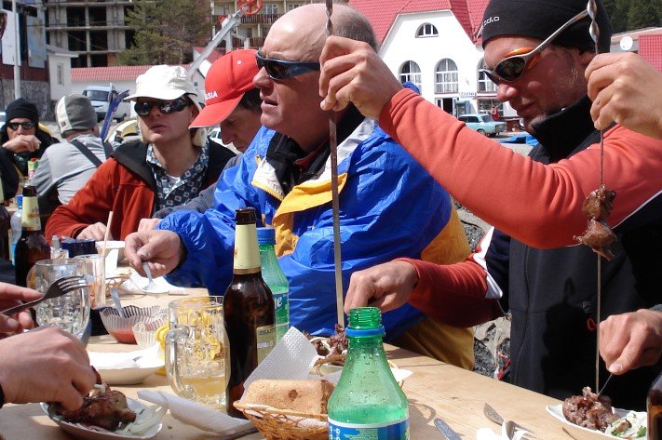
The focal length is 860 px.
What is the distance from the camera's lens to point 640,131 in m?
1.90

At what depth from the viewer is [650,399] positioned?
146cm

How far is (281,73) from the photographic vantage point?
140 inches

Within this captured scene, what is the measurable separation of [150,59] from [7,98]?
75.6 ft

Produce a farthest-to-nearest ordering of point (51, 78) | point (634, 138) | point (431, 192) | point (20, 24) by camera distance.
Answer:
point (51, 78) > point (20, 24) > point (431, 192) > point (634, 138)

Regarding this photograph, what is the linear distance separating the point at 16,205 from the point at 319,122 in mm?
4803

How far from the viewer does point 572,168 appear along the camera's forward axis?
2.44 m

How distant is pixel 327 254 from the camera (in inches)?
123

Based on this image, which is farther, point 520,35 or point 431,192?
point 431,192

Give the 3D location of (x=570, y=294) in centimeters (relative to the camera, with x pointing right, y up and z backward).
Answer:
(78, -24, -282)

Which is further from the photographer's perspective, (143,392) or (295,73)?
(295,73)

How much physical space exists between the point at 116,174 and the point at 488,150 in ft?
14.2

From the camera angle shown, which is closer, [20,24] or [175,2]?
[20,24]

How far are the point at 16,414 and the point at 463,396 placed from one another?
48.9 inches

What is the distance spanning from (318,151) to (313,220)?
0.41m

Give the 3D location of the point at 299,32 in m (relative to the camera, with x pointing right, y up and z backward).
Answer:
(-0.13, 0.78, -3.53)

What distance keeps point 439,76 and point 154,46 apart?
96.9 feet

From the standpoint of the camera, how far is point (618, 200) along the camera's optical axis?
8.06 feet

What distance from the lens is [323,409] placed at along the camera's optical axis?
6.85 ft

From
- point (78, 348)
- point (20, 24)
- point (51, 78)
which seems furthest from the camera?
point (51, 78)

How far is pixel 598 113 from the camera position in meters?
1.98

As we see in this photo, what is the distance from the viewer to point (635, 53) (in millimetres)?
2019

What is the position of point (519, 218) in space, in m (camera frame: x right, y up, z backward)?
(0.51, 0.01, -2.34)
